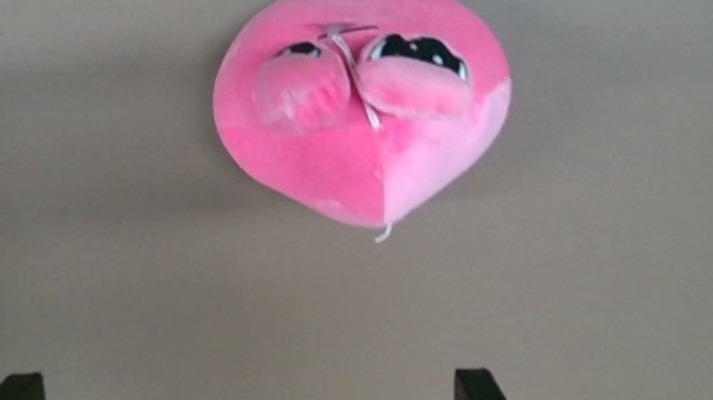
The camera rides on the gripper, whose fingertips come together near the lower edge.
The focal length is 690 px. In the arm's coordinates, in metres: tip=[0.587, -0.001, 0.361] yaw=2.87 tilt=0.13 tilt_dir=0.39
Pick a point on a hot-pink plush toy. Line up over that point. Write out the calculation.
Hot-pink plush toy: at (361, 91)
Spot straight below the gripper: (315, 159)
Offset right in the image ≈ 0.026 m
Offset up in the image ≈ 0.042 m
Image right, in the arm's axes = (cos(yaw), sin(yaw)) = (cos(2.87), sin(2.87)) = (-0.963, 0.268)
Image up, in the arm's axes = (-sin(yaw), cos(yaw)) = (-0.268, -0.963)
Move = offset right × image right + offset up × image up = 0.026 × (-0.963, 0.268) + 0.042 × (-0.268, -0.963) = (-0.036, -0.033) m
Target = tip + move = (0.587, -0.001) + (-0.036, -0.033) = (0.551, -0.034) m
Length of the move = √((-0.036)² + (-0.033)²) = 0.049 m
Lined up before the move (within 0.02 m)? 0.049 ≥ 0.02, so no
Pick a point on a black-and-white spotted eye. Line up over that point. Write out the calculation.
Black-and-white spotted eye: at (429, 50)
Spot straight below the gripper: (315, 159)
Offset right in the image ≈ 0.059 m
Offset up in the image ≈ 0.061 m
Image right, in the arm's axes = (cos(yaw), sin(yaw)) = (cos(2.87), sin(2.87)) = (-0.963, 0.268)
Image up, in the arm's axes = (-sin(yaw), cos(yaw)) = (-0.268, -0.963)
Move = offset right × image right + offset up × image up = 0.059 × (-0.963, 0.268) + 0.061 × (-0.268, -0.963) = (-0.073, -0.043) m
Target = tip + move = (0.587, -0.001) + (-0.073, -0.043) = (0.514, -0.044) m
Length of the move = √((-0.073)² + (-0.043)²) = 0.085 m
Lined up before the move (within 0.02 m)? 0.085 ≥ 0.02, so no
